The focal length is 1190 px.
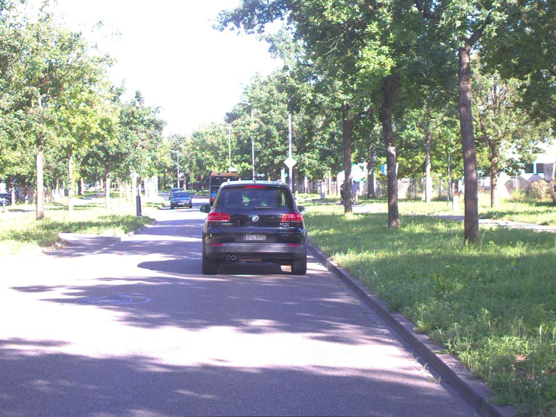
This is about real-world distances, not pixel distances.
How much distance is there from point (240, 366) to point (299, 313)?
4404 millimetres

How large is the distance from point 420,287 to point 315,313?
1.64 metres

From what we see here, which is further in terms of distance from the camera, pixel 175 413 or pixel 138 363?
pixel 138 363

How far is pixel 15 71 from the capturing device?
3175 cm

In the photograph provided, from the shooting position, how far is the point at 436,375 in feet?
32.8

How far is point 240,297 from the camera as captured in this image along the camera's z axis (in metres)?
16.9

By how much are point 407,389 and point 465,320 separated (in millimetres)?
2384

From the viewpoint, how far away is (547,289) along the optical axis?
1390 centimetres

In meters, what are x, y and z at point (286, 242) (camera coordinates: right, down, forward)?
(0.15, 0.56, 19.87)

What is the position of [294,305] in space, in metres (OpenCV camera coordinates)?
(0.22, 1.27, 15.70)

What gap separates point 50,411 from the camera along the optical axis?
8243 mm

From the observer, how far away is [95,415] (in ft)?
26.6

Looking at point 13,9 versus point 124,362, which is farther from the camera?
point 13,9

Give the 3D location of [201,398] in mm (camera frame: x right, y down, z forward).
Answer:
(-565, 1387, 8745)

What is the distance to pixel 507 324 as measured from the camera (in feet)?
37.2

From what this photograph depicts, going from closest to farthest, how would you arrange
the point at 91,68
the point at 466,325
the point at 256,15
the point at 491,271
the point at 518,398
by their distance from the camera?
the point at 518,398 → the point at 466,325 → the point at 491,271 → the point at 256,15 → the point at 91,68

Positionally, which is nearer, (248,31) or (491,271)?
(491,271)

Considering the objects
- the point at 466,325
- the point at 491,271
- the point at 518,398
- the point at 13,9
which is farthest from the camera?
the point at 13,9

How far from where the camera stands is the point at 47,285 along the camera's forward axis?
65.3 feet

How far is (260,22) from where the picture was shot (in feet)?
110

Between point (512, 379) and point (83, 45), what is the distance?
38537 millimetres

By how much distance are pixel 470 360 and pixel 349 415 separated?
1.73 m

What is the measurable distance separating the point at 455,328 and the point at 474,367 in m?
2.20
